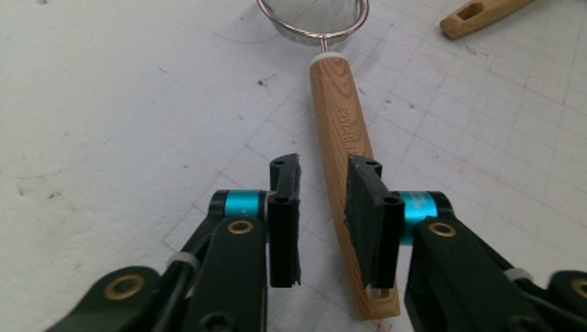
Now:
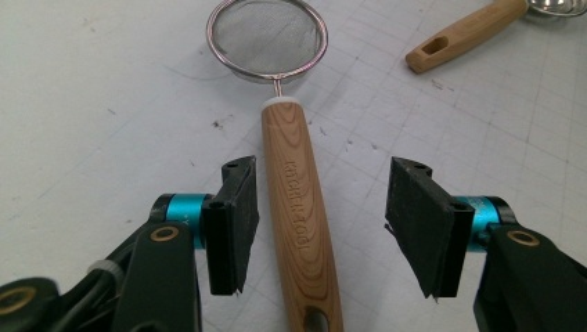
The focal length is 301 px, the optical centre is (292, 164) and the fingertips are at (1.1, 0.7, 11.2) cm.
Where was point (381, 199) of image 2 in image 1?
[419, 153]
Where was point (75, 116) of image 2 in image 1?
[129, 74]
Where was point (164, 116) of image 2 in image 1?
[210, 75]
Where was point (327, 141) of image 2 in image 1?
[366, 100]
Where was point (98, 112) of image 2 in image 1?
[150, 71]
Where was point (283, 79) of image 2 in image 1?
[328, 39]
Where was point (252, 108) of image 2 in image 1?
[295, 69]
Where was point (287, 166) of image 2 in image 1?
[340, 113]
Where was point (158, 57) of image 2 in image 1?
[202, 22]
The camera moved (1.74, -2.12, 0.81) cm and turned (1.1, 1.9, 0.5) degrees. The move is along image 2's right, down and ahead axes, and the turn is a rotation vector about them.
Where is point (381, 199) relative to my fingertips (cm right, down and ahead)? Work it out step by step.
Match in image 1: (419, 153)
Lens distortion: small
With the camera's turn undone = (419, 153) rotated by (-1.1, -1.9, -0.5) degrees = (407, 158)
Disparity in y = 158 − 199 = -41 px
Pixels from centre = 158 − 164 = -6 px
Depth = (focal length × move down − pixels from centre × move ahead) / disparity = (301 × (-2.12) − (-6) × 0.81) / (-41) = (-638.12 − (-4.86)) / (-41) = -633.26 / (-41) = 15.4 cm
Right of the camera = (x − centre x) × depth / focal length = (381 − 292) × 15.4 / 301 = 4.6 cm
Down from the camera = (y − centre y) × depth / focal length = (199 − 164) × 15.4 / 301 = 1.8 cm
From the fingertips = (right, down, depth) − fingertips = (4.6, 1.8, 15.4) − (1.1, 0.7, 11.2) = (3.5, 1.1, 4.2) cm
Is that point where the fingertips would close? no
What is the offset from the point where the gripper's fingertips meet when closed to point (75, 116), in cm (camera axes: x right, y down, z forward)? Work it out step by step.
Match in image 1: (129, 74)
Lens distortion: small
With the camera's turn undone = (129, 74) rotated by (-1.1, -1.9, -0.5) degrees = (116, 80)
Disparity in x = 116 − 75 = 41 px
Pixels from centre = 116 − 292 = -176 px
Depth = (focal length × move right − pixels from centre × move ahead) / disparity = (301 × 1.74 − (-176) × 0.81) / 41 = (523.74 − (-142.56)) / 41 = 666.3 / 41 = 16.3 cm
Right of the camera = (x − centre x) × depth / focal length = (75 − 292) × 16.3 / 301 = -11.8 cm
Down from the camera = (y − centre y) × depth / focal length = (116 − 164) × 16.3 / 301 = -2.6 cm
From the fingertips = (right, down, depth) − fingertips = (-11.8, -2.6, 16.3) − (1.1, 0.7, 11.2) = (-12.9, -3.3, 5.1) cm
Is that point where the fingertips would close? no
